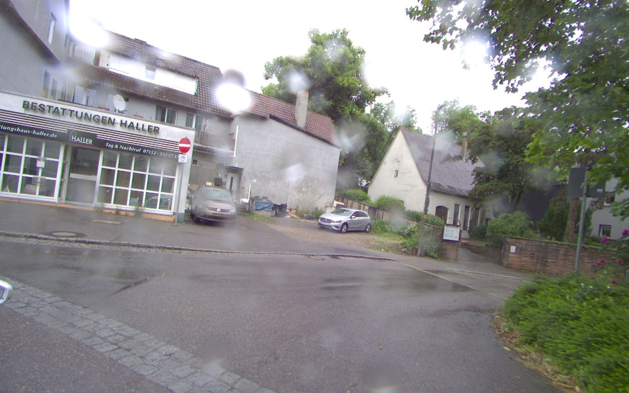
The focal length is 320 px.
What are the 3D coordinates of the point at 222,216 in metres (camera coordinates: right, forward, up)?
(-4.13, 14.28, -0.47)

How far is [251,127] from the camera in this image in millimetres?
24611

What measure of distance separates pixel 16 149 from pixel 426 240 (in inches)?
746

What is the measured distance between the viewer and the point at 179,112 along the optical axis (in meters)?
23.1

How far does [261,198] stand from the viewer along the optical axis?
25265 millimetres

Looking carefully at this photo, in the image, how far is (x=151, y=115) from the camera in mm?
22160

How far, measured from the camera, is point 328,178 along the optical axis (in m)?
27.9

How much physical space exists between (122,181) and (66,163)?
1895 mm

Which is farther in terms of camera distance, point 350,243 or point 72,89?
point 72,89

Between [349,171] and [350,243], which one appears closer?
[350,243]

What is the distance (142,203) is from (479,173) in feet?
87.3

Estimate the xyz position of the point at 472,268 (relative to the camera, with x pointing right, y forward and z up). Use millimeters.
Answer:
(8149, 16849, -3147)

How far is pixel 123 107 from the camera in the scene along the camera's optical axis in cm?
2041

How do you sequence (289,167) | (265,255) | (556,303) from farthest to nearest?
1. (289,167)
2. (265,255)
3. (556,303)

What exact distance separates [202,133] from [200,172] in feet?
9.41

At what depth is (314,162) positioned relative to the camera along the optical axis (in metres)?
27.2

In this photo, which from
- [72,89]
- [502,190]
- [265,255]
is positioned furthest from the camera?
[502,190]

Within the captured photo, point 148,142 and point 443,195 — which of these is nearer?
point 148,142

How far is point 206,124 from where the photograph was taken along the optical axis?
2393 centimetres

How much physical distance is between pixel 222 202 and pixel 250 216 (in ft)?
24.1

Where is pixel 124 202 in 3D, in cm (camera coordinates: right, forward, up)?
(-771, 1304, 12)

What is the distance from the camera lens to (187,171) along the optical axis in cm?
1357

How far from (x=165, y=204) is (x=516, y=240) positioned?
776 inches
